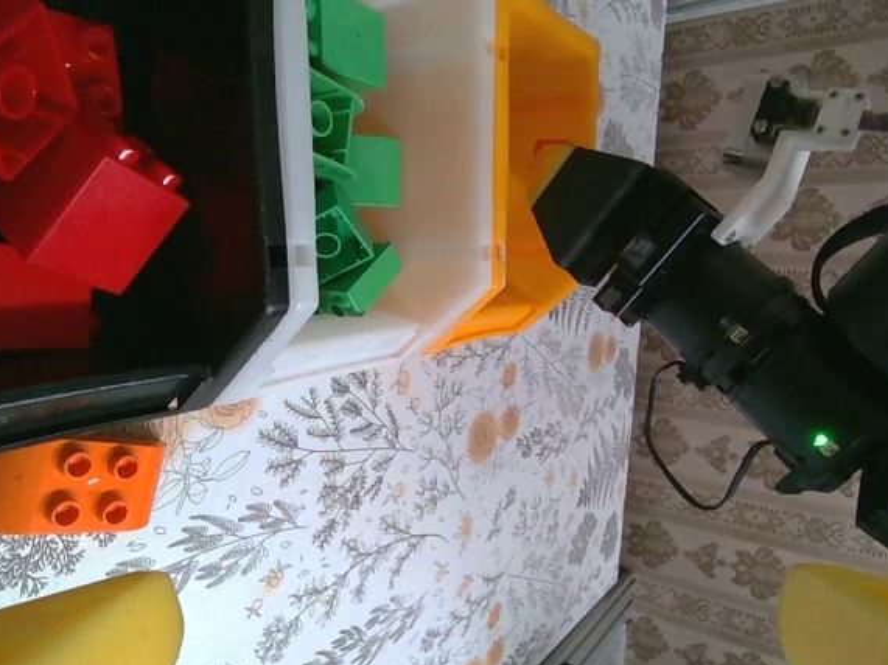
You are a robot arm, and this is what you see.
The left/right displacement of the white bin at x=431, y=156 relative to the tool tip is 2 cm left.
To grasp the loose orange brick at x=61, y=485, the jaws have to slide left.
In the end effector frame, the vertical misalignment between the approach axis and the white bin at x=431, y=156 is 4 cm up.
The along-axis distance from the fingertips to the loose orange brick at x=61, y=485 works out to 9 cm.
In the gripper's forward direction, the gap from the tips to the white bin at x=431, y=156 measures 23 cm.
